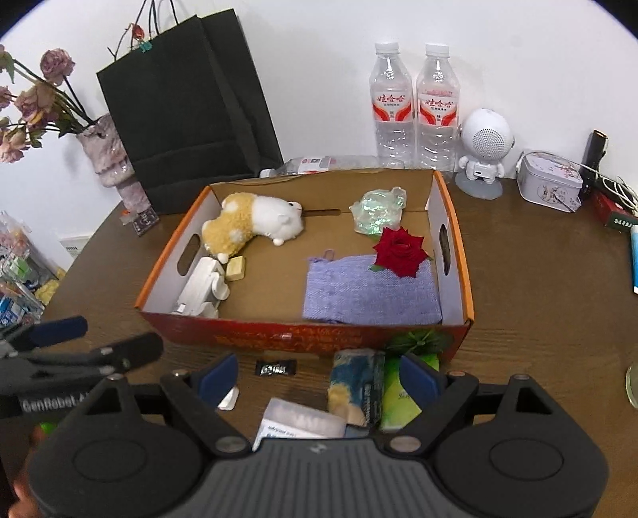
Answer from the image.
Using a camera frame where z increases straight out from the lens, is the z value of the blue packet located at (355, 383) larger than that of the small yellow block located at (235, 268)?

No.

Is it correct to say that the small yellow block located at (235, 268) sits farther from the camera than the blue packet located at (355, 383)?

Yes.

